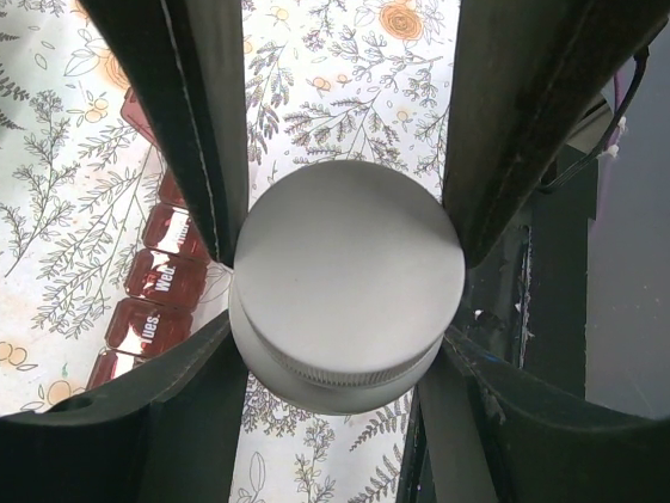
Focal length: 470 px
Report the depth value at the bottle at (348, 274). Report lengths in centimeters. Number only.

8.0

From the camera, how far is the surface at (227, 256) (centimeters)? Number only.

8.5

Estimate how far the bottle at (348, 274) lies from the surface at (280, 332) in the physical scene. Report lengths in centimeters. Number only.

1.5

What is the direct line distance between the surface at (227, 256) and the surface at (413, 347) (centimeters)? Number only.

3.7

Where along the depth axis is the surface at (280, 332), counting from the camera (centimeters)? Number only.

7.7

